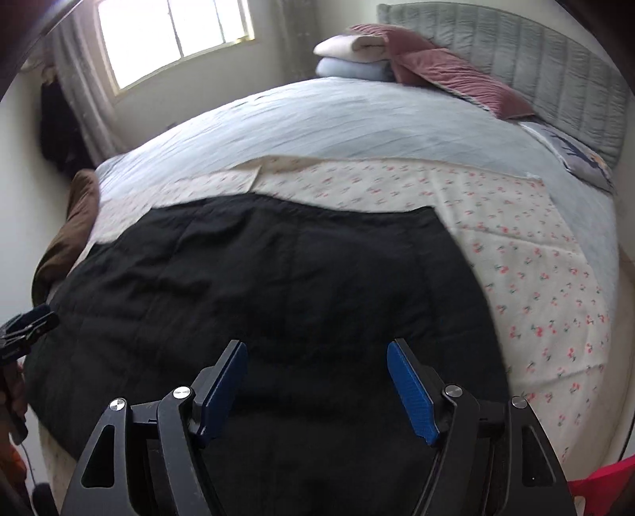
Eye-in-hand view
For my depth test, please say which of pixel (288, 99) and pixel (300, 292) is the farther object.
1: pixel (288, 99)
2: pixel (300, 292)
1: pixel (288, 99)
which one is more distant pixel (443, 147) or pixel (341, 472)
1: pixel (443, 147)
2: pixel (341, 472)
1: pixel (443, 147)
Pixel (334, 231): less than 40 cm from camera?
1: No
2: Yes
2: Yes
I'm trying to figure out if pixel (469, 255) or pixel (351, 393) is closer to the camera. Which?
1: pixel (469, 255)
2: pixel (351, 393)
2: pixel (351, 393)
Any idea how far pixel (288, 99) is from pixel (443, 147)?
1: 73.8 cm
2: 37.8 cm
1: 73.8 cm
